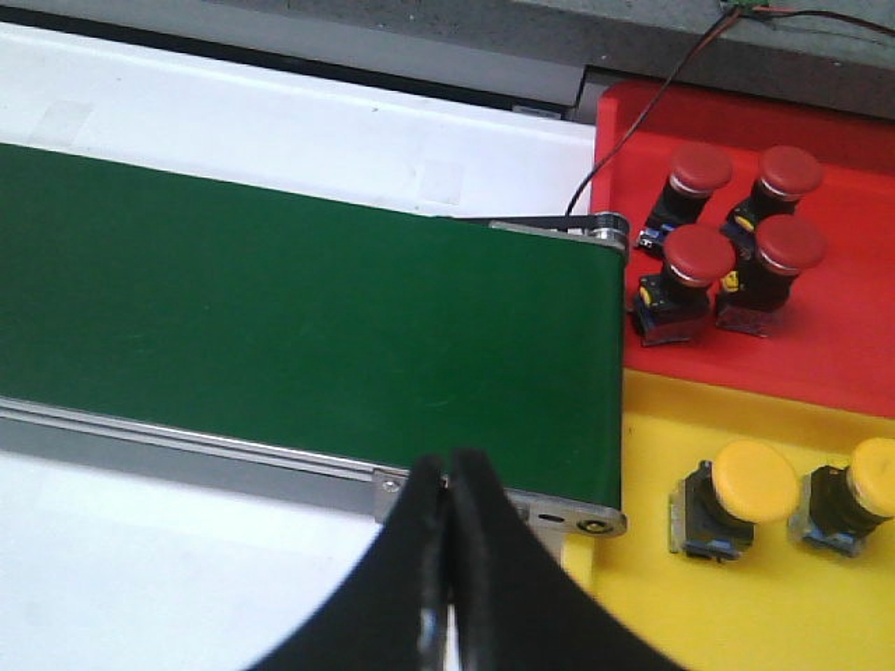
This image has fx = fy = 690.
[request] the red button seen at (701, 255) broader than 0.6 inches
[a] Yes
[b] No
[reply] a
[request] Do you think the yellow tray seen at (790, 607) or the red tray seen at (828, 355) is closer to the camera?
[a] the red tray
[b] the yellow tray
[reply] b
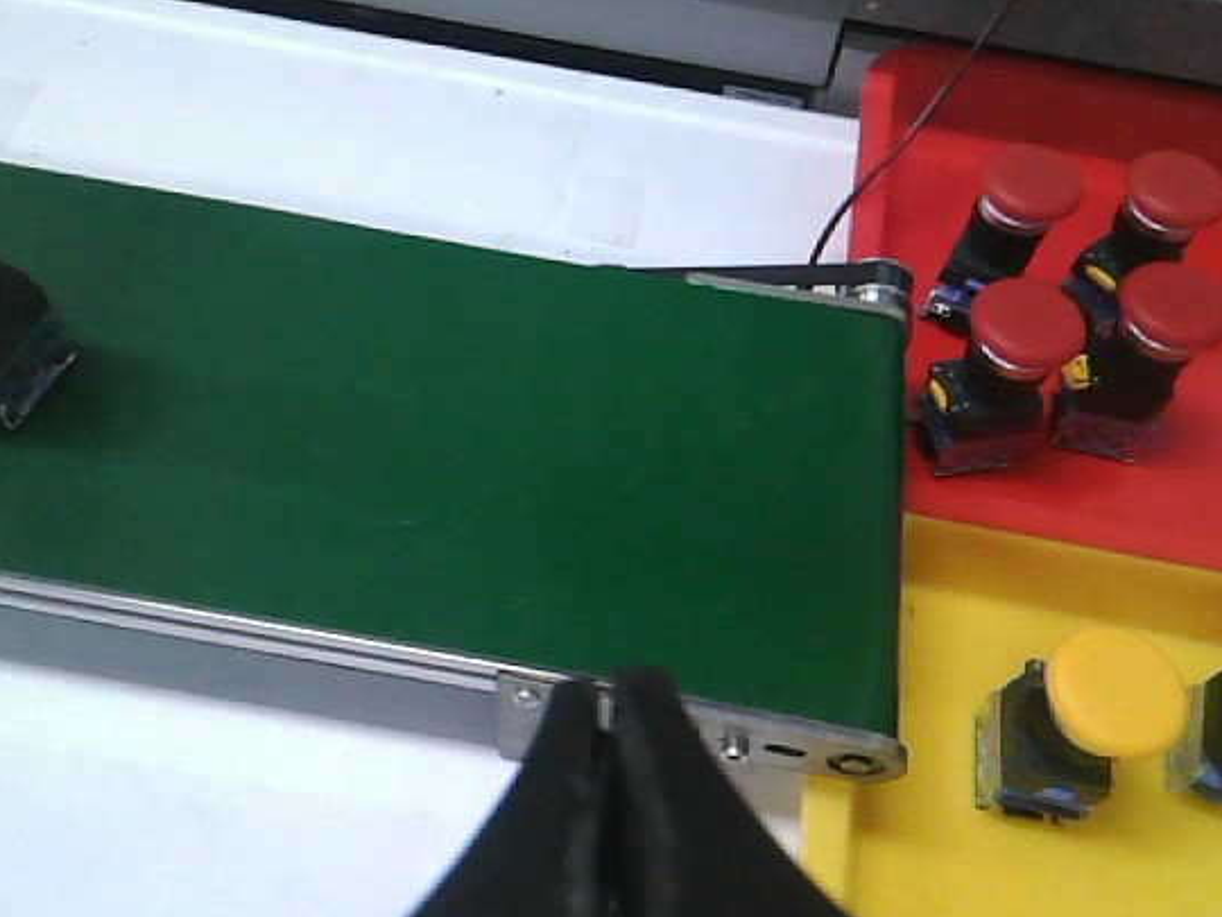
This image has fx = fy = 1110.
[request] Do you think the red button seen at (1028, 180) or the yellow tray seen at (1175, 909) is closer to the camera?
[a] the red button
[b] the yellow tray
[reply] b
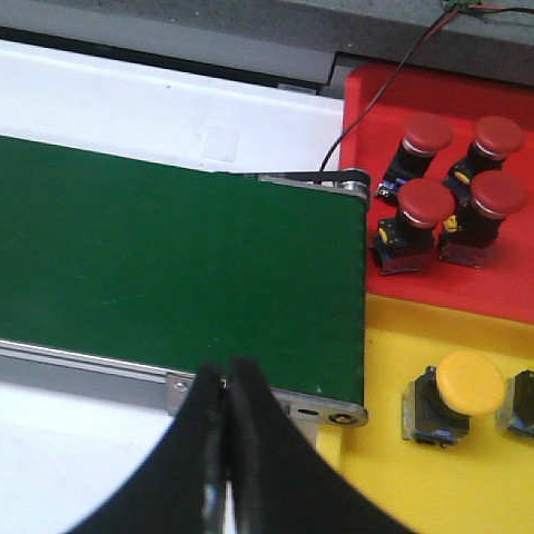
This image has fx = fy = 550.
[request] Do you think the red tray seen at (531, 283) or the yellow tray seen at (498, 483) is closer to the camera?
[a] the yellow tray
[b] the red tray
[reply] a
